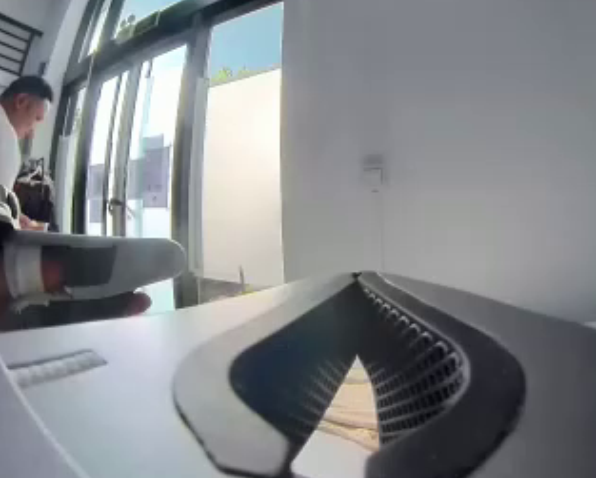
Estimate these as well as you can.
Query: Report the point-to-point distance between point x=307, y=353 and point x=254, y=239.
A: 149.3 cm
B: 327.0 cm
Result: A: 149.3 cm
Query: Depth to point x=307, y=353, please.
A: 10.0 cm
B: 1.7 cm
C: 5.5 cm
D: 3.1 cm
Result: A: 10.0 cm
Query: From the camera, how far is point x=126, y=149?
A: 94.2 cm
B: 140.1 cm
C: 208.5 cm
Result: C: 208.5 cm
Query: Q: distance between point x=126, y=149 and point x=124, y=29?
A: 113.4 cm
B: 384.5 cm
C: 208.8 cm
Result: A: 113.4 cm
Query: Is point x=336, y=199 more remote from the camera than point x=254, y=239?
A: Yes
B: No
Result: B: No
